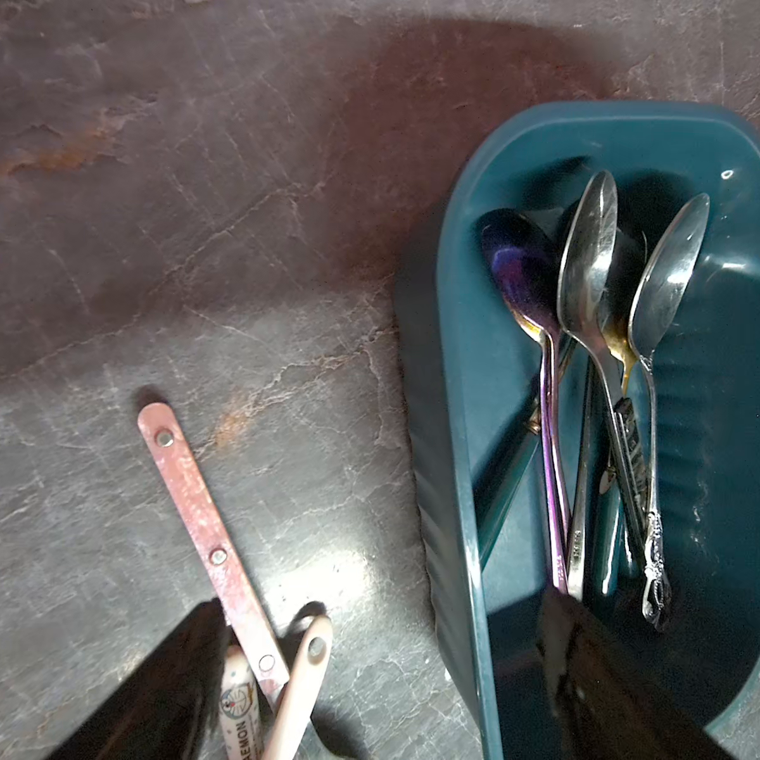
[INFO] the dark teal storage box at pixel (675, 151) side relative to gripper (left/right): right
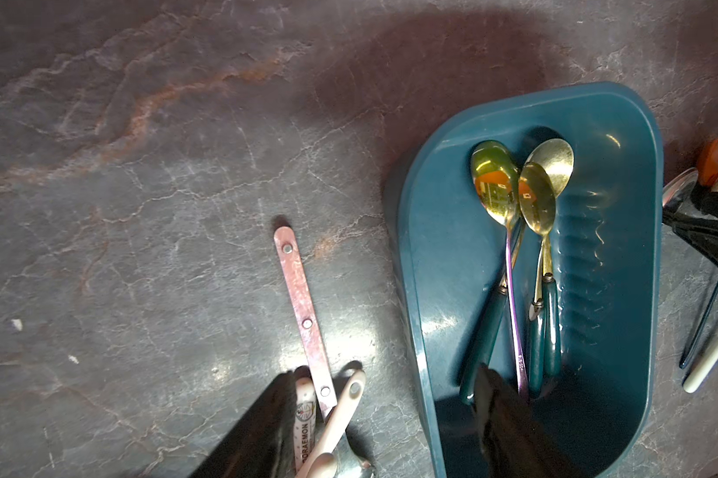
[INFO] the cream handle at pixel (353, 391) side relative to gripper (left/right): left
